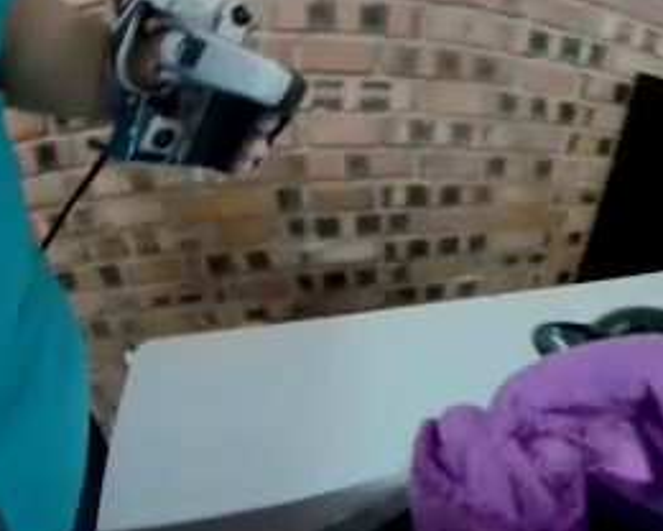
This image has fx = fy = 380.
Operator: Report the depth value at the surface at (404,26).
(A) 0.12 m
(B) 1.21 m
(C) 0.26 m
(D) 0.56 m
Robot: D
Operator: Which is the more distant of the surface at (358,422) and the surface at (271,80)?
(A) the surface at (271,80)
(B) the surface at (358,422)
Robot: B
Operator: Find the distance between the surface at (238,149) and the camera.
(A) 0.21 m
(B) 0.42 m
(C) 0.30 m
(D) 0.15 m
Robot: C
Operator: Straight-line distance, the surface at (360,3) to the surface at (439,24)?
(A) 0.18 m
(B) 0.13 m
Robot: B
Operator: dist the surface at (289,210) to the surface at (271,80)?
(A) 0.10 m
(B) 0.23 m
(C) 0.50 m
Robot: C
